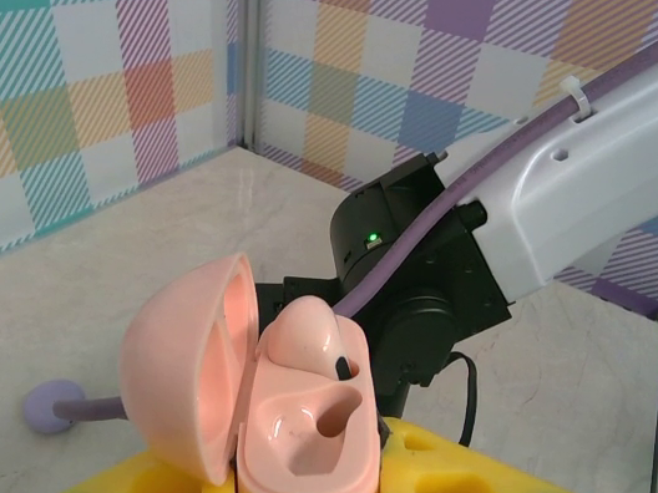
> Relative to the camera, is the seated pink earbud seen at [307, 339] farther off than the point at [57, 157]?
Nope
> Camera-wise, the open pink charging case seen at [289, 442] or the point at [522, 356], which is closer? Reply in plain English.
Of the open pink charging case seen at [289, 442] and the point at [522, 356], the lower depth value goes to the open pink charging case seen at [289, 442].
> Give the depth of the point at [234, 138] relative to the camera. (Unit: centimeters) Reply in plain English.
The point at [234, 138] is at a depth of 93.3 centimeters.
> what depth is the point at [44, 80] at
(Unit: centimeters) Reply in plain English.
Relative to the camera, the point at [44, 80] sits at a depth of 57.2 centimeters.
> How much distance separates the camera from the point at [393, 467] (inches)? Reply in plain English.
The distance between the lens and the point at [393, 467] is 2.8 inches.
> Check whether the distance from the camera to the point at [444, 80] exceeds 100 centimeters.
Nope
